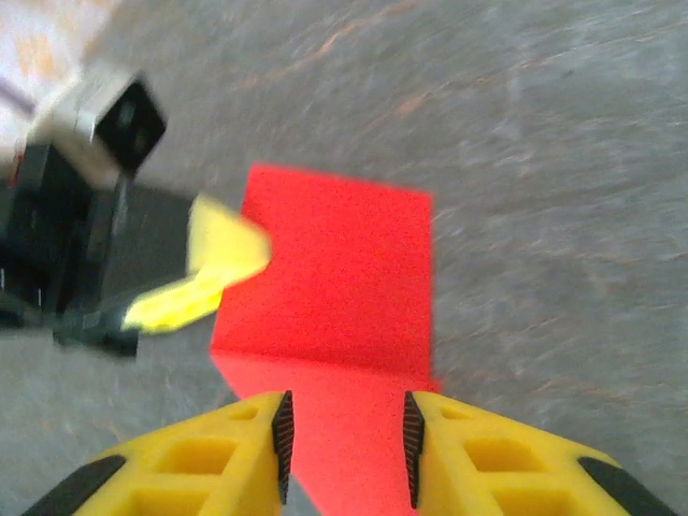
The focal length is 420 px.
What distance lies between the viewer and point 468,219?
20.9 cm

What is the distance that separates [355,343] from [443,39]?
207 mm

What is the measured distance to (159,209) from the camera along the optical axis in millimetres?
173

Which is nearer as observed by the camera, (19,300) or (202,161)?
(19,300)

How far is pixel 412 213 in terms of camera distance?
212 millimetres

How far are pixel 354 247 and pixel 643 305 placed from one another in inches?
4.70

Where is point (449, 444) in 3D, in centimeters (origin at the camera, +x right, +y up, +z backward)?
(1.7, -3.1, -6.8)

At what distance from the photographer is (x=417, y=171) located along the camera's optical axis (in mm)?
236

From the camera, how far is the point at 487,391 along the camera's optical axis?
17.2cm

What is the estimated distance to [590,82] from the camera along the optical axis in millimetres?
209

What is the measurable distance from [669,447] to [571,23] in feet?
0.70

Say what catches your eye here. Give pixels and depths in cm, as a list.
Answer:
- paper (333,280): 19.1 cm

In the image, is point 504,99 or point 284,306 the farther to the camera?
point 504,99

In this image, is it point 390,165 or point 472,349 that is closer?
point 472,349

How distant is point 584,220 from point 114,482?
0.19 m

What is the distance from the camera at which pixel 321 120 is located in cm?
29.3

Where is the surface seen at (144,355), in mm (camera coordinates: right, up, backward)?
(-136, -67, -278)

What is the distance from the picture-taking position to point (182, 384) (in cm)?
25.2
